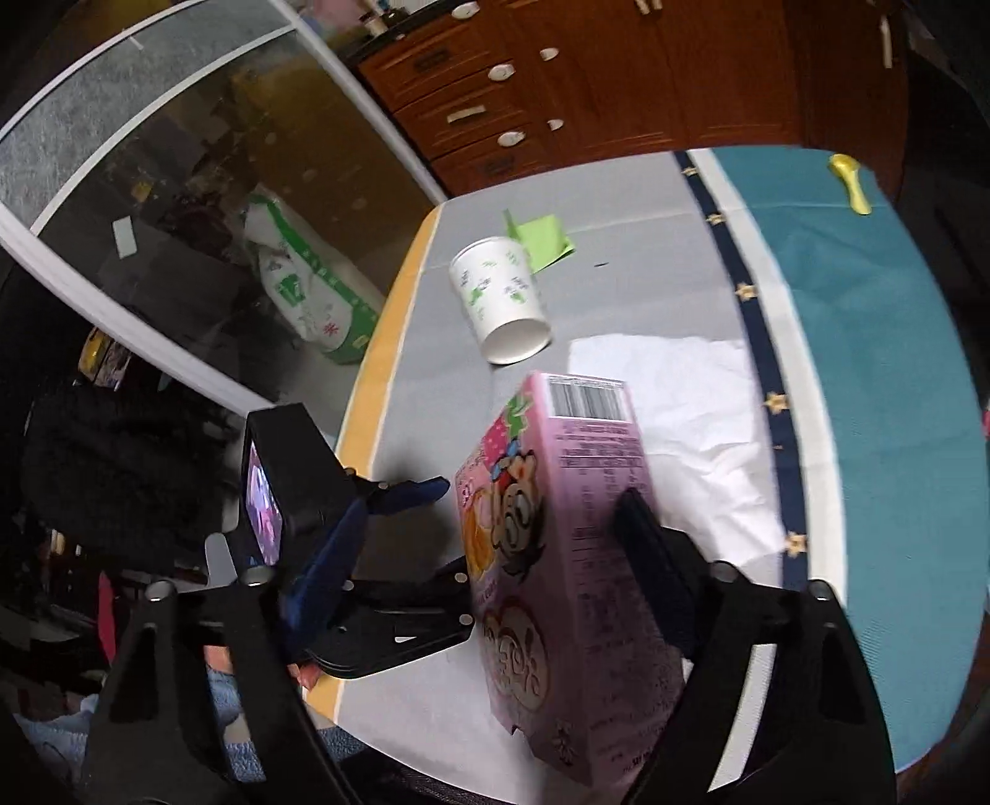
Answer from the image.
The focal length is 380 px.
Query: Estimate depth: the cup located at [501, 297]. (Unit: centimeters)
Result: I'd say 26.3cm.
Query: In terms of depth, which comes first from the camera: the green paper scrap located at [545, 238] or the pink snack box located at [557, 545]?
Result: Going with the pink snack box.
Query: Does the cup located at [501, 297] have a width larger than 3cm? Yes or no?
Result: Yes.
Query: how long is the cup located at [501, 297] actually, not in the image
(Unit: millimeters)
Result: Roughly 101mm.
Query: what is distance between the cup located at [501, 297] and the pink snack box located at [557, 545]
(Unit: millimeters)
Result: Best guess: 194mm.
